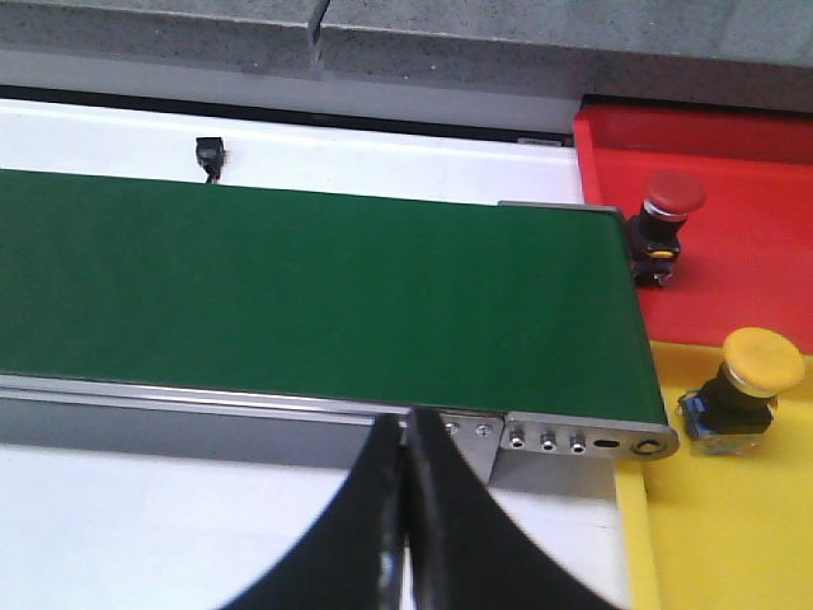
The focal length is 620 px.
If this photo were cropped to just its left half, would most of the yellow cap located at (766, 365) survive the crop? no
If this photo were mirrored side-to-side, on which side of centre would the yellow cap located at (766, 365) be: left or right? left
